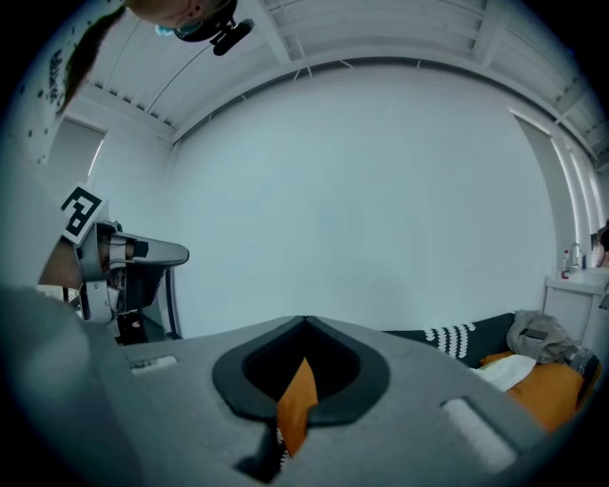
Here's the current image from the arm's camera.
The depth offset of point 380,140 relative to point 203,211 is -0.39 metres.
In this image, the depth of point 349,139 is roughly 0.73 metres.
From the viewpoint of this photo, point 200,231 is 1.05 metres away.
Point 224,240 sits 0.95 metres from the camera.
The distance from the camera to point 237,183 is 0.96 metres.
